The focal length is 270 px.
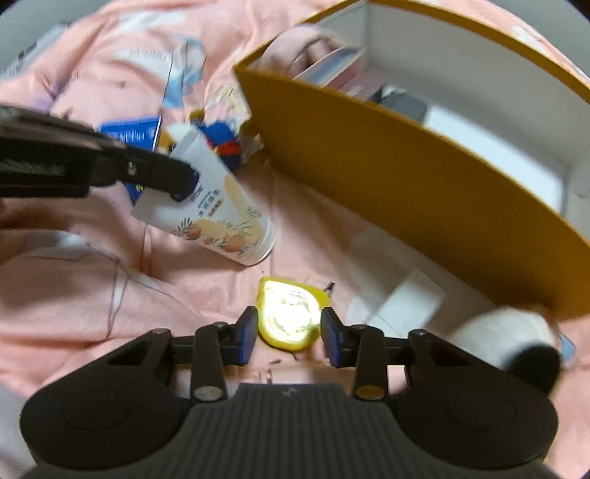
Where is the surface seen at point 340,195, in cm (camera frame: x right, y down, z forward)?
(3.9, -4.8, 21.5)

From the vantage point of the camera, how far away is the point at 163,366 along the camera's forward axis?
7.4 cm

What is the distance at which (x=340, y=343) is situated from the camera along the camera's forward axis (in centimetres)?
10.0

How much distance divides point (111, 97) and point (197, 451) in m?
0.294

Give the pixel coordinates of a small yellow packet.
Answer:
(290,317)

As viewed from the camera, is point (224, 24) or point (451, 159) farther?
point (224, 24)

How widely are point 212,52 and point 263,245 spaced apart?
271 mm

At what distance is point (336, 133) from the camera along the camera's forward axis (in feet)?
0.499

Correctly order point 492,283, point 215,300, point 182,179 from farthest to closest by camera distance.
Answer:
point 215,300 > point 492,283 > point 182,179

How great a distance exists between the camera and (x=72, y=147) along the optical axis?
83mm

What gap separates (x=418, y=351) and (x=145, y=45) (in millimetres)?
372

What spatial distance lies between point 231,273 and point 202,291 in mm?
27

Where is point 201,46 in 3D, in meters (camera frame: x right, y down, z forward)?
(-0.110, -0.253, 0.250)

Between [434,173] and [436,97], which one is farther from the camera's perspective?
[436,97]

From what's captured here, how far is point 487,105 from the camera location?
22.8 cm

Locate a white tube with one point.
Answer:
(214, 210)

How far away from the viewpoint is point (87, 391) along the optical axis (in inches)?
2.03

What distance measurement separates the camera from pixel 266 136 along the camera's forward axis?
208mm

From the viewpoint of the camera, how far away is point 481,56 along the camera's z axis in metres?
0.181
